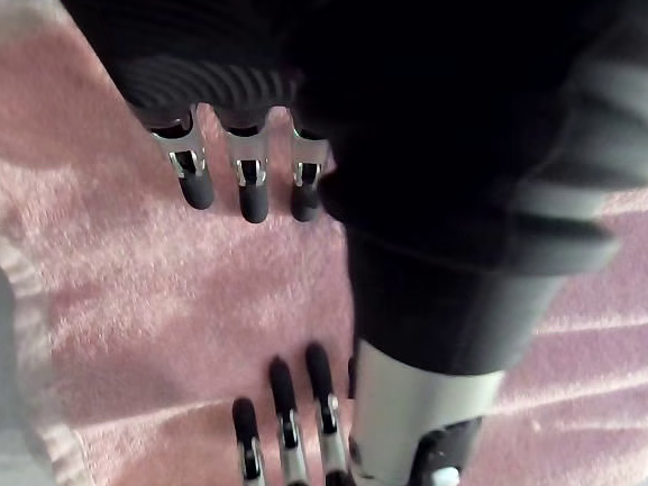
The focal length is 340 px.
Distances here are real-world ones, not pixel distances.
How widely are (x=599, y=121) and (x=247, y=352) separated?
204mm

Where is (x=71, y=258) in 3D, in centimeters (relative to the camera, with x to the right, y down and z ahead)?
(-14.1, 0.9, 18.8)

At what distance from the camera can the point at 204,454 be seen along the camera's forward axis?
21.7cm

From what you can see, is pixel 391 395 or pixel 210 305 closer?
pixel 391 395

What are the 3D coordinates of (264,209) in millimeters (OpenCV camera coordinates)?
(-32, -18, 186)

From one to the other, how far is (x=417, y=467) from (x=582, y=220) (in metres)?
0.07

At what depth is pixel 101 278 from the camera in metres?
0.19

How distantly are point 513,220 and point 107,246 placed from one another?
20.7 centimetres

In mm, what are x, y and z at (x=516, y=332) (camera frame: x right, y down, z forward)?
(34, 16, 60)

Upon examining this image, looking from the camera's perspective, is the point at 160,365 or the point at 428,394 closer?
the point at 428,394

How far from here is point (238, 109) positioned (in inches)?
3.86

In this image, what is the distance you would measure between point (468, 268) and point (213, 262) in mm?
178

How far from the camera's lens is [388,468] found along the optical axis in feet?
0.27

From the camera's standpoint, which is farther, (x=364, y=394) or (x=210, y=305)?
(x=210, y=305)

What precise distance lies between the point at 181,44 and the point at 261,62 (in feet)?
0.05

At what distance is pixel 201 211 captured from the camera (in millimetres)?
194

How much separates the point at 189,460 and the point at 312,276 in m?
0.15

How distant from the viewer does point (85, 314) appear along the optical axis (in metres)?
0.20

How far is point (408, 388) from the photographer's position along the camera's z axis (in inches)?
2.72

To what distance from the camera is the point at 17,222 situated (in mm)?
182

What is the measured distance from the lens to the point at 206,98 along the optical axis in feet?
0.30
